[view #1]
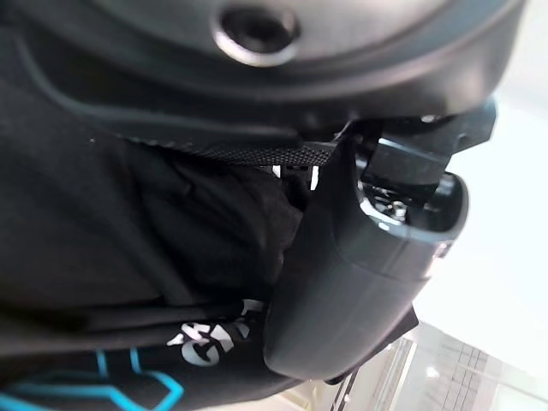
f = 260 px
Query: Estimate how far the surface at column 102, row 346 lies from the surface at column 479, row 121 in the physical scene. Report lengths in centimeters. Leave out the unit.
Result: 13.3
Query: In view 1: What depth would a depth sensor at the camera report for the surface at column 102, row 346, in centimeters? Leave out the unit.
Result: 9.1
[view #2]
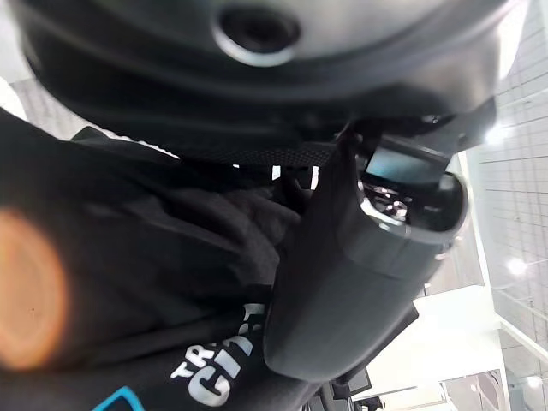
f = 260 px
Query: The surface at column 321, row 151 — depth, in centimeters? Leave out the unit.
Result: 8.3
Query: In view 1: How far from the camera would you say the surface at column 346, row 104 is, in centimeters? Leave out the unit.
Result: 5.2
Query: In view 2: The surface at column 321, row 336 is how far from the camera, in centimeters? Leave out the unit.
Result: 7.7
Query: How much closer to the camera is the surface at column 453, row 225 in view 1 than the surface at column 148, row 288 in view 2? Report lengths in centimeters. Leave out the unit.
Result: 6.0
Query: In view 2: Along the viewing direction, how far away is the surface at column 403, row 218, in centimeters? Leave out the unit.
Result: 5.8
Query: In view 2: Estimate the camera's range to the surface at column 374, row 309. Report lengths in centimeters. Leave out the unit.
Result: 6.9
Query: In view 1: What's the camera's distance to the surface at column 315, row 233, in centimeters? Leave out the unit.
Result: 7.6
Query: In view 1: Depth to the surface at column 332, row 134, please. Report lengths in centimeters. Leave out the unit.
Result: 6.6
